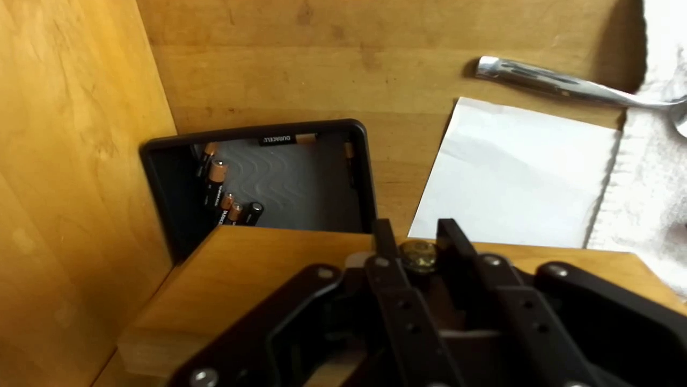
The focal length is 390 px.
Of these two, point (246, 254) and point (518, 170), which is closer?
point (246, 254)

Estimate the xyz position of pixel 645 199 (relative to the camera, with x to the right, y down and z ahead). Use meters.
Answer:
(0.246, 0.003, 0.326)

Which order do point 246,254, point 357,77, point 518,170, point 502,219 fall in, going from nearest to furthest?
point 246,254 < point 357,77 < point 518,170 < point 502,219

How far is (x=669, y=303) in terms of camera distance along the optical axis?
0.493 feet

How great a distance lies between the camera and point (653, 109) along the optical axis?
285 millimetres

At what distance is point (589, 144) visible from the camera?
30.7 centimetres

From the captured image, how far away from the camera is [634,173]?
31.4cm

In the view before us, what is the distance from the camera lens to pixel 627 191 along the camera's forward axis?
32.4cm

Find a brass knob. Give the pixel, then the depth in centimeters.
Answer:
(418, 257), 15.3 centimeters

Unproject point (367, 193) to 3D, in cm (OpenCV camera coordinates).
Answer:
(1.6, -0.2, 30.5)

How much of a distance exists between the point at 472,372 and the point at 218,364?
5.4 centimetres

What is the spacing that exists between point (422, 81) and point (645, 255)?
262mm

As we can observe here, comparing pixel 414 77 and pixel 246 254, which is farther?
pixel 414 77

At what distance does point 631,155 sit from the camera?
306 millimetres

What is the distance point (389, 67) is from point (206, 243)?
184mm

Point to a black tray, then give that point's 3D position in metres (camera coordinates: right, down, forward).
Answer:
[252,130], at (-0.067, -0.046, 0.279)

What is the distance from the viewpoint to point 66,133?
23.3 centimetres

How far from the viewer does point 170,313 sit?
0.483ft

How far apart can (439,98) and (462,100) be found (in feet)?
0.06
